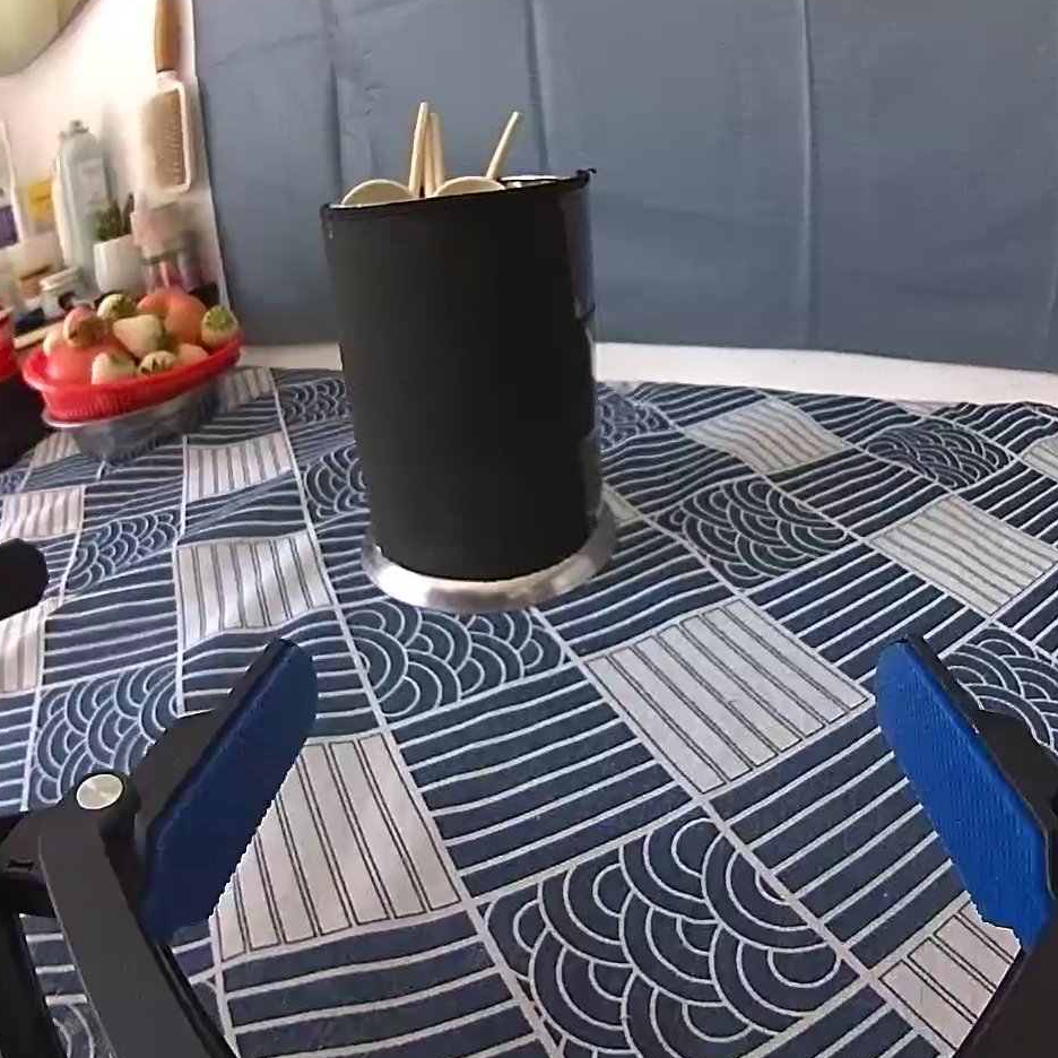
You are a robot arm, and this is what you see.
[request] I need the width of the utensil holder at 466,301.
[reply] Looks like 9.5 centimetres.
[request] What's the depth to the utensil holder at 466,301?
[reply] Somewhere near 22.8 centimetres.
